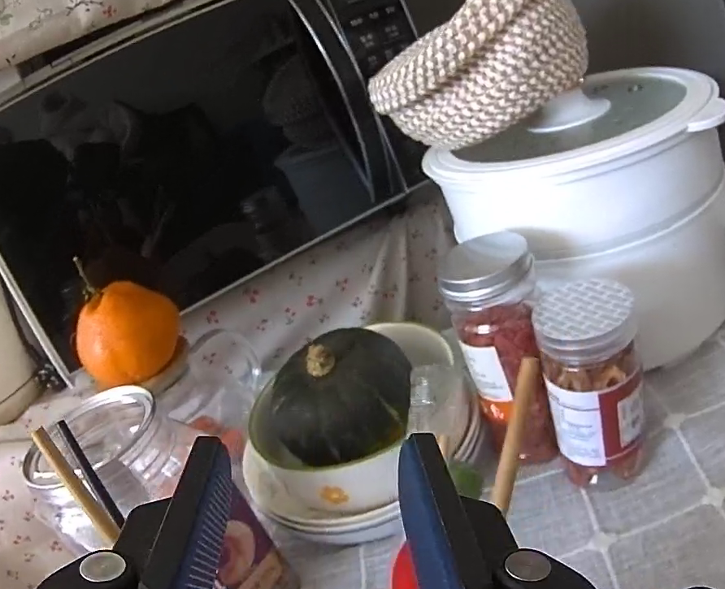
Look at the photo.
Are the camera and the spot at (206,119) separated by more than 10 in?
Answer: yes
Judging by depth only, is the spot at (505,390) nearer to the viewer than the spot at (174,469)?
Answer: no
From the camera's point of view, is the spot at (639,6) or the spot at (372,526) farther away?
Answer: the spot at (639,6)
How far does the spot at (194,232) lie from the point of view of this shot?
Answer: 20.8 in
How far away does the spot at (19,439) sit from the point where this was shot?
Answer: 20.0 in
